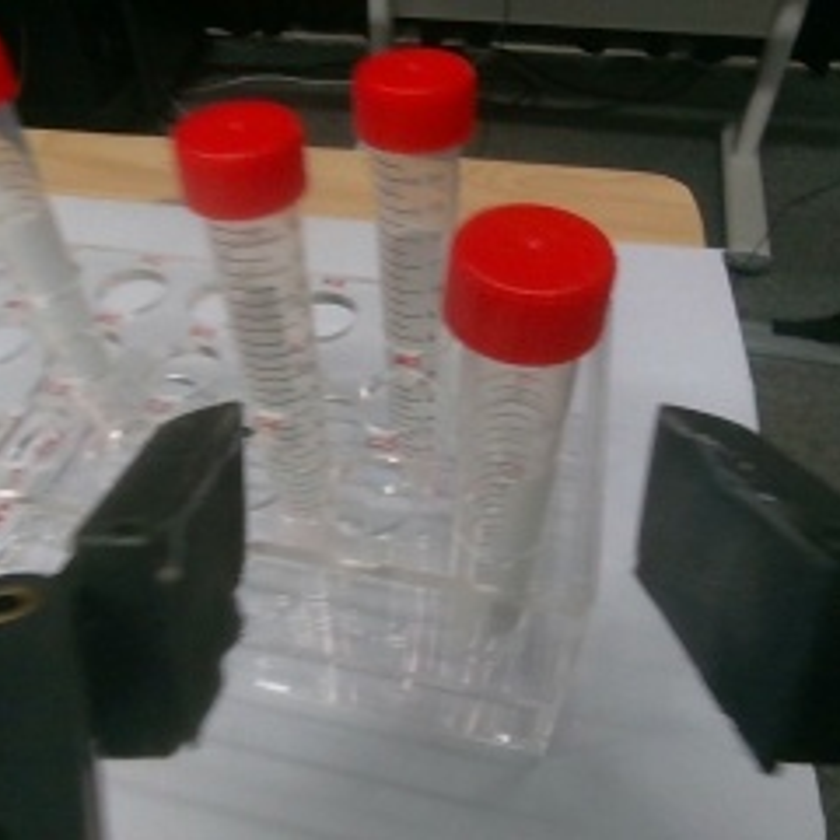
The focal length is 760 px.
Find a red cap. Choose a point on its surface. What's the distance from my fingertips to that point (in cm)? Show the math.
Where the fingertips would meet: pixel (429, 463), depth ≈ 11.2 cm
Red cap: pixel (533, 264), depth ≈ 9.0 cm
Ahead = object depth − fingertip depth = 9.0 − 11.2 = -2.2 cm
Right of the fingertips ≈ 1.1 cm
Down from the fingertips ≈ -2.5 cm
Straight-line distance = √(ahead² + right² + down²) = √((-2.2)² + 1.1² + (-2.5)²) = 3.5 cm
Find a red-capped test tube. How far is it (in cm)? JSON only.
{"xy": [239, 141], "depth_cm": 11.5}
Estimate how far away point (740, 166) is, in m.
1.462
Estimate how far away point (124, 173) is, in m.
0.408
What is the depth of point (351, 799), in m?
0.169
